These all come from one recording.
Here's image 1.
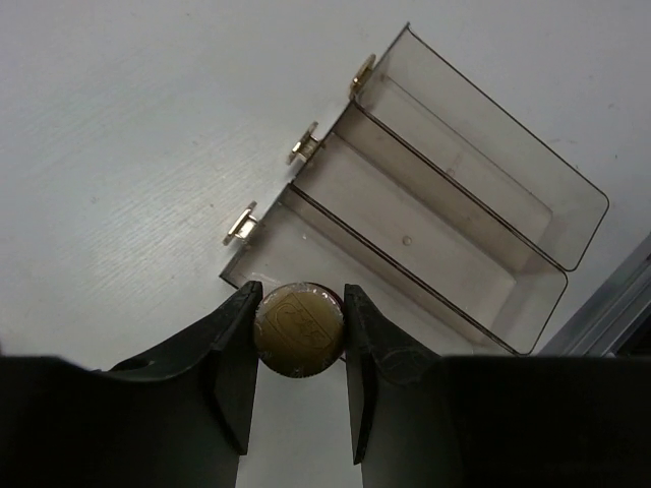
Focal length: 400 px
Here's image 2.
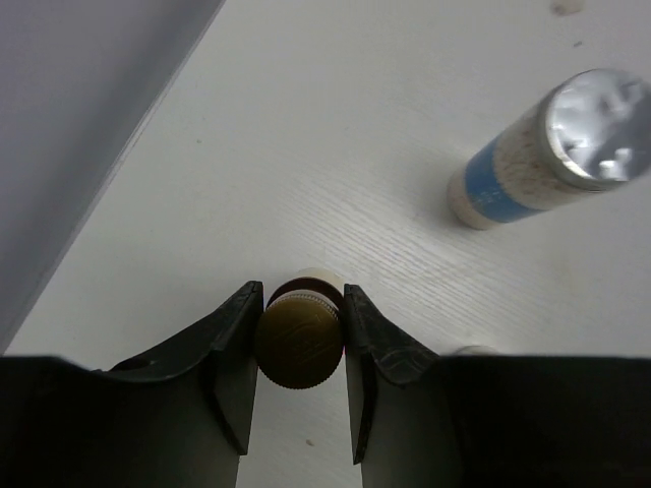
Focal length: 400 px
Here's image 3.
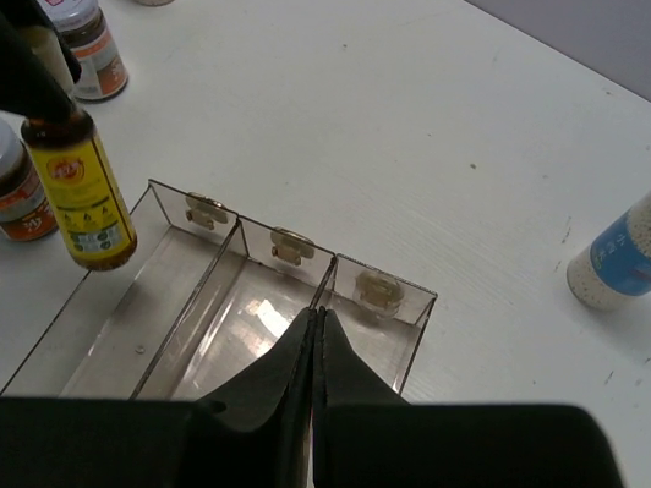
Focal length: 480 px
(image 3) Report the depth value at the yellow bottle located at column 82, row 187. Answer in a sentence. The distance between the lens and the yellow bottle located at column 82, row 187 is 26.8 cm.
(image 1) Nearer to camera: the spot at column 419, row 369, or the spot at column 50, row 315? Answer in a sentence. For the spot at column 419, row 369 versus the spot at column 50, row 315, closer to the camera is the spot at column 419, row 369.
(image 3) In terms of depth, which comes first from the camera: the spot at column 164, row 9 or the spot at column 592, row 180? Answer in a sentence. Between the spot at column 164, row 9 and the spot at column 592, row 180, the one more in the foreground is the spot at column 592, row 180.
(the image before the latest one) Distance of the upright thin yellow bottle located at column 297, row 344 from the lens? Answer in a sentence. The estimated depth of the upright thin yellow bottle located at column 297, row 344 from the camera is 11.7 cm.
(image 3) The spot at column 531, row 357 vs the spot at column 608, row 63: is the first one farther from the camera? No
